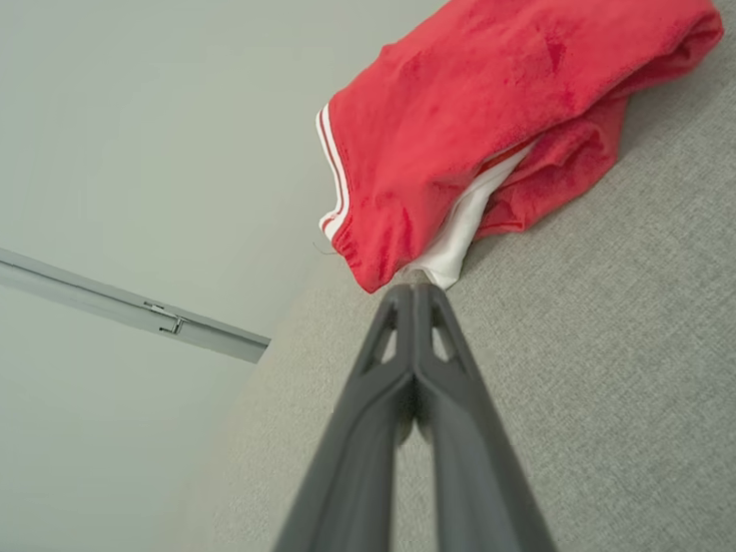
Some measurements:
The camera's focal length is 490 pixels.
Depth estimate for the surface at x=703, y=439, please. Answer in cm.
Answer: 13.1
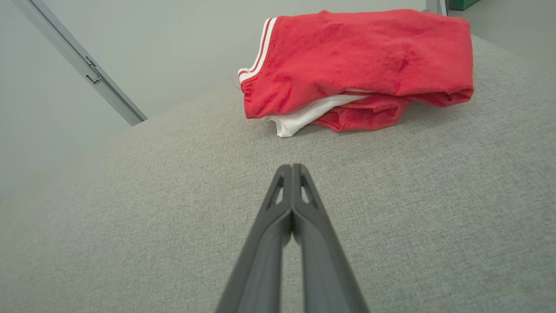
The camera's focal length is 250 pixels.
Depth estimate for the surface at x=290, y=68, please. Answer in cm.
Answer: 23.2
